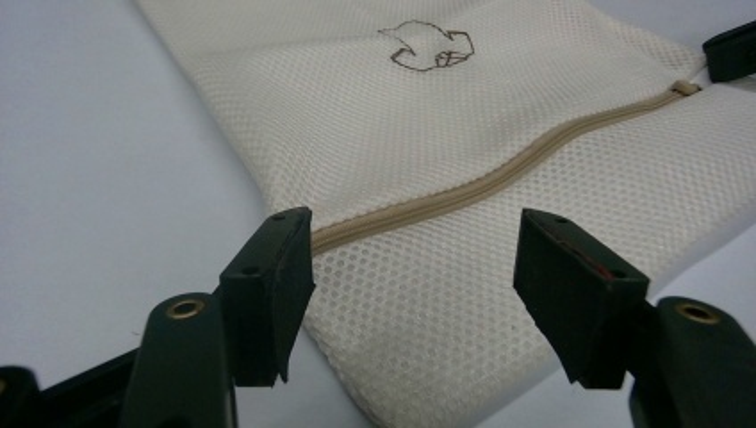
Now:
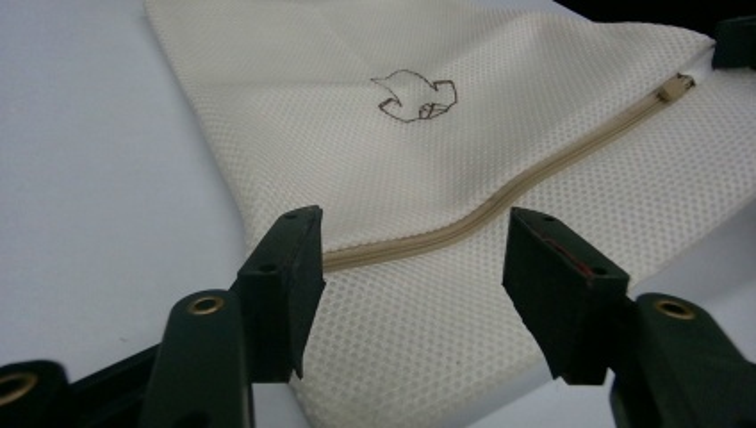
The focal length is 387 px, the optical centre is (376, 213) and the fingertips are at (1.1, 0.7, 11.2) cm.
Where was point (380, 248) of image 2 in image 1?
[412, 207]
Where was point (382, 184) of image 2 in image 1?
[404, 140]
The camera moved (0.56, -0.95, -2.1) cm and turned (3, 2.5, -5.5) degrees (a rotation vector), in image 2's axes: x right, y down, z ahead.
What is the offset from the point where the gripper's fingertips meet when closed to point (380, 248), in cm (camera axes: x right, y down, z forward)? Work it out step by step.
Same point in image 1: (412, 207)
Lens distortion: small
With the camera's turn undone = (412, 207) rotated by (-3, -2.5, 5.5) degrees = (395, 230)
Disparity in y = 230 - 248 = -18 px
Pixels from centre = 230 - 213 = 17 px
Depth = (focal length · move down - pixels from centre · move ahead) / disparity = (387 · (-0.95) - 17 · (-2.1)) / (-18) = (-367.65 - (-35.7)) / (-18) = -331.95 / (-18) = 18.4 cm
Right of the camera = (x - centre x) · depth / focal length = (380 - 376) · 18.4 / 387 = 0.2 cm
Down from the camera = (y - centre y) · depth / focal length = (248 - 213) · 18.4 / 387 = 1.7 cm
Offset = (right, down, depth) - fingertips = (0.2, 1.7, 18.4) - (1.1, 0.7, 11.2) = (-0.9, 1.0, 7.2) cm
Would the fingertips close on that exact spot? no
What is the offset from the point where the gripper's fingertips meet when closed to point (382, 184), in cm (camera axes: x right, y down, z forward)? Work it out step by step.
Same point in image 1: (404, 140)
Lens distortion: small
With the camera's turn undone = (404, 140) rotated by (-3, -2.5, 5.5) degrees = (393, 163)
Disparity in y = 163 - 184 = -21 px
Pixels from centre = 163 - 213 = -50 px
Depth = (focal length · move down - pixels from centre · move ahead) / disparity = (387 · (-0.95) - (-50) · (-2.1)) / (-21) = (-367.65 - 105) / (-21) = -472.65 / (-21) = 22.5 cm
Right of the camera = (x - centre x) · depth / focal length = (382 - 376) · 22.5 / 387 = 0.3 cm
Down from the camera = (y - centre y) · depth / focal length = (184 - 213) · 22.5 / 387 = -1.7 cm
Offset = (right, down, depth) - fingertips = (0.3, -1.7, 22.5) - (1.1, 0.7, 11.2) = (-0.8, -2.4, 11.3) cm
Would the fingertips close on that exact spot? no
